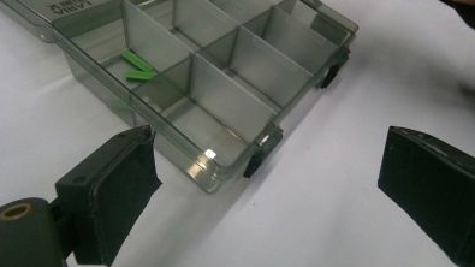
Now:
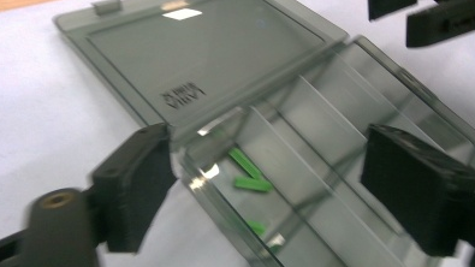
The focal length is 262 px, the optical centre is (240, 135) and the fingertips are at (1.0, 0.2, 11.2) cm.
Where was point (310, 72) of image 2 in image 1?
out of view
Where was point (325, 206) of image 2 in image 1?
[198, 73]
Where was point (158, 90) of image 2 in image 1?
[45, 2]
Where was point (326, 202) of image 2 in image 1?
[197, 68]
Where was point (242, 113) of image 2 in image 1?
[118, 6]
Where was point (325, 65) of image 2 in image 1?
out of view
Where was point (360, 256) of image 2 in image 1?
[237, 115]
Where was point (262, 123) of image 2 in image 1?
[134, 10]
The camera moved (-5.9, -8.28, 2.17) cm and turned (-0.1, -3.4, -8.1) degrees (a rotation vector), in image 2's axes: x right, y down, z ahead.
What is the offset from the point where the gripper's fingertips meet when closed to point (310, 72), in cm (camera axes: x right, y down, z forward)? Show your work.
Same point in image 1: out of view, so can't triangulate
Estimated depth ≈ 20.0 cm
Right of the camera = (x - centre x) × depth / focal length = (310 - 240) × 20.0 / 262 = 5.3 cm
Down from the camera = (y - centre y) × depth / focal length = (72 - 135) × 20.0 / 262 = -4.8 cm
From the fingertips = (right, down, depth) - fingertips = (5.3, -4.8, 20.0) - (1.0, 0.2, 11.2) = (4.3, -5.0, 8.8) cm
If I closed now, would that point be between the fingertips? no
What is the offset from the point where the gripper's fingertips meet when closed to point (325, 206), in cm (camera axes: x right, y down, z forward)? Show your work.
Same point in image 1: (198, 73)
Lens distortion: small
Without the rotation = (198, 73) rotated by (0.1, 3.4, 8.1) degrees = (223, 69)
Shift in y = 69 - 206 = -137 px
Pixels from centre = 69 - 135 = -66 px
Depth = (focal length × move down - pixels from centre × move ahead) / shift = (262 × (-8.28) - (-66) × 2.17) / (-137) = (-2169.36 - (-143.22)) / (-137) = -2026.14 / (-137) = 14.8 cm
Right of the camera = (x - centre x) × depth / focal length = (325 - 240) × 14.8 / 262 = 4.8 cm
Down from the camera = (y - centre y) × depth / focal length = (206 - 135) × 14.8 / 262 = 4.0 cm
From the fingertips = (right, down, depth) - fingertips = (4.8, 4.0, 14.8) - (1.0, 0.2, 11.2) = (3.8, 3.8, 3.6) cm
If I closed now, would that point be between the fingertips? no
